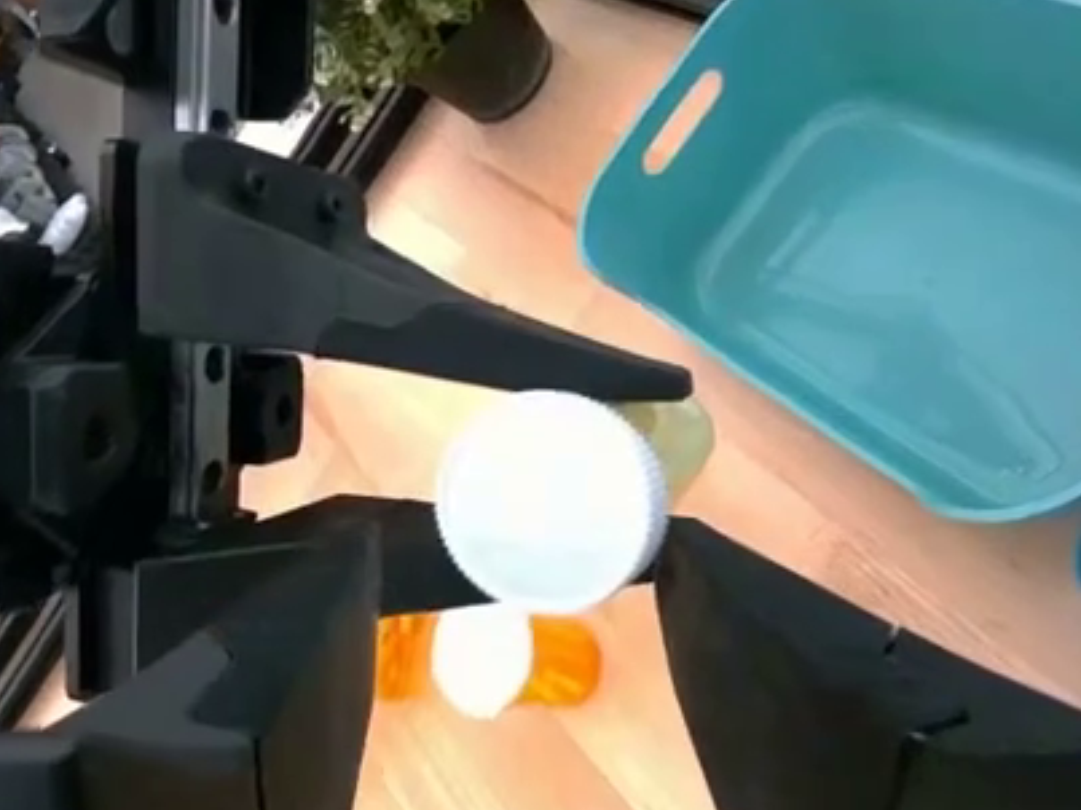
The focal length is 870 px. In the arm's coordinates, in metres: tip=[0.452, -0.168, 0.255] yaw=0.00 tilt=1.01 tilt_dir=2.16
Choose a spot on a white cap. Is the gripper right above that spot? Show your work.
White cap: pixel (548, 497)
Going straight down, the gripper lands at: (512, 551)
Error right in the image ≈ 0.011 m
Error up in the image ≈ 0.003 m
Image right, in the arm's axes = (cos(yaw), sin(yaw)) = (cos(0.00), sin(0.00)) = (1.000, 0.000)
Image up, in the arm's axes = (-sin(yaw), cos(yaw)) = (0.000, 1.000)
Move = error right · image right + error up · image up = 0.011 · (1.000, 0.000) + 0.003 · (0.000, 1.000) = (0.011, 0.003) m
Target = tip + move = (0.452, -0.168) + (0.011, 0.003) = (0.463, -0.165) m
Length of the move = √(0.011² + 0.003²) = 0.011 m
Lined up (within 0.02 m)? 0.011 < 0.02, so yes
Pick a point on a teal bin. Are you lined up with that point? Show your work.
Teal bin: pixel (964, 266)
Going straight down, the gripper lands at: (512, 551)
Error right in the image ≈ 0.032 m
Error up in the image ≈ 0.152 m
Image right, in the arm's axes = (cos(yaw), sin(yaw)) = (cos(0.00), sin(0.00)) = (1.000, 0.000)
Image up, in the arm's axes = (-sin(yaw), cos(yaw)) = (0.000, 1.000)
Move = error right · image right + error up · image up = 0.032 · (1.000, 0.000) + 0.152 · (0.000, 1.000) = (0.032, 0.152) m
Target = tip + move = (0.452, -0.168) + (0.032, 0.152) = (0.484, -0.016) m
Length of the move = √(0.032² + 0.152²) = 0.155 m
Lined up (within 0.02 m)? 0.155 ≥ 0.02, so no
